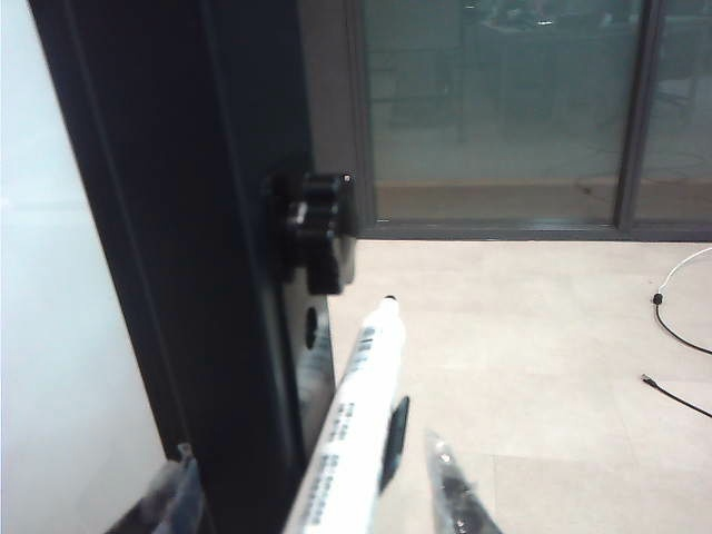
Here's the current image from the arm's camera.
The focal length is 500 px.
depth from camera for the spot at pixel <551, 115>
It's 1.85m away.
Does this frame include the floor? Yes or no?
Yes
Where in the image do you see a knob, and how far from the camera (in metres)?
<315, 227>, 0.09m
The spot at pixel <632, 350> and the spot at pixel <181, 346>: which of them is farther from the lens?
My answer is the spot at pixel <632, 350>.
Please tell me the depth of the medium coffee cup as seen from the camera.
I'd need a view that shows the medium coffee cup, and this one doesn't.
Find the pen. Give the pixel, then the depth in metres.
<353, 429>, 0.12m
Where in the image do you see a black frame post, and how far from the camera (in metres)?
<189, 256>, 0.08m
